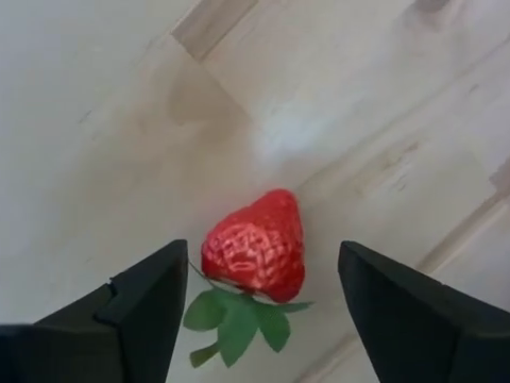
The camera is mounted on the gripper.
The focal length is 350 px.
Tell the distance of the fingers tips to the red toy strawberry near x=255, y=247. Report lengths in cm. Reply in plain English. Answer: The red toy strawberry near x=255, y=247 is located 1.3 cm from the end effector's fingertips.
